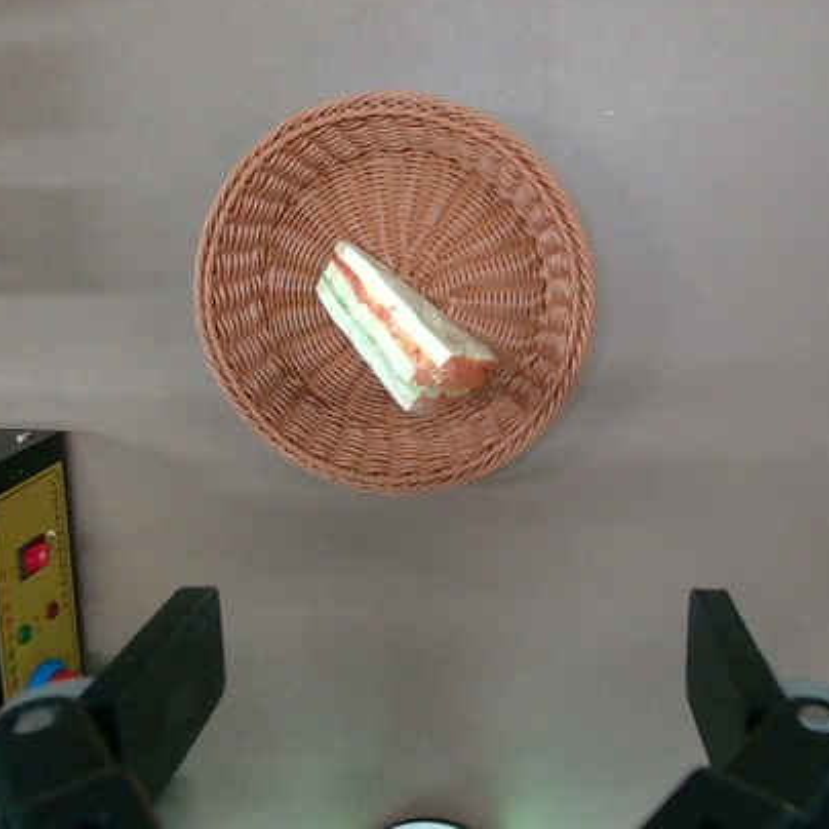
[request] Tell me how far into the scene the round reddish-brown basket sits, measured from the camera.
Options: 60 cm | 28 cm
[reply] 60 cm
[request] Tell me how far into the scene the sandwich sits, measured from the camera.
Options: 54 cm | 28 cm
[reply] 54 cm
[request] Quick check: width of the round reddish-brown basket?
Options: 29 cm | 276 cm | 62 cm | 130 cm
[reply] 29 cm
[request] Please determine how far apart the sandwich at pixel (403, 329) and the round reddish-brown basket at pixel (271, 193) are.
Options: 16 cm | 53 cm | 29 cm | 98 cm
[reply] 16 cm
